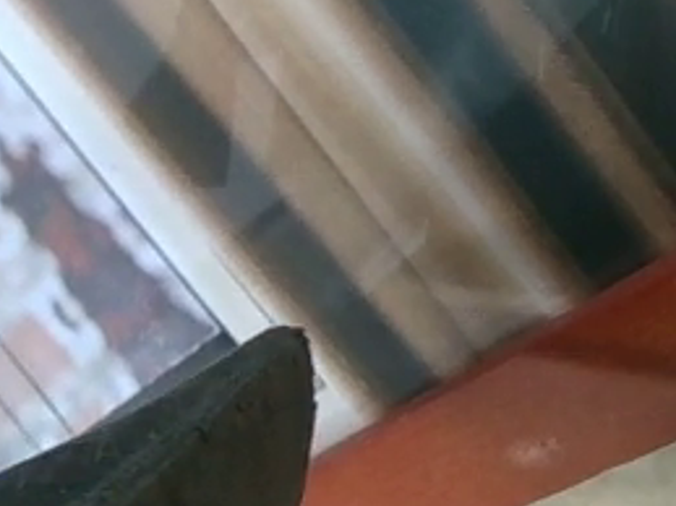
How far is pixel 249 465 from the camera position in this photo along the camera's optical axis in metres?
0.12

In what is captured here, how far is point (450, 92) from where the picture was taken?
0.15 m

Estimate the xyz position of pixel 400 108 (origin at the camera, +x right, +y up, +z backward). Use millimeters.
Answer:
(9, 19, -152)

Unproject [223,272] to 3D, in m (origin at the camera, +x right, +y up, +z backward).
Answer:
(-0.017, -0.003, -0.190)

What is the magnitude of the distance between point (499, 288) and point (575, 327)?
0.01 m

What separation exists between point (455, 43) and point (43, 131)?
84 mm

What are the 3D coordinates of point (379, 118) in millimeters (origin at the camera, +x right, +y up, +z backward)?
(6, 18, -155)

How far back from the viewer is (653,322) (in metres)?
0.14

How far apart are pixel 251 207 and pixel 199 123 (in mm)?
15

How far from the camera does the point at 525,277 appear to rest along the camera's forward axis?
0.505 ft

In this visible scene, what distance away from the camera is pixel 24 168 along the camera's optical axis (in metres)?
0.21

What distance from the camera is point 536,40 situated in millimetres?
135

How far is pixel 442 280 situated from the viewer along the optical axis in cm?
16.3

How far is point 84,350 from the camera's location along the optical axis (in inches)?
8.86

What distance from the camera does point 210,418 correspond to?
113 millimetres
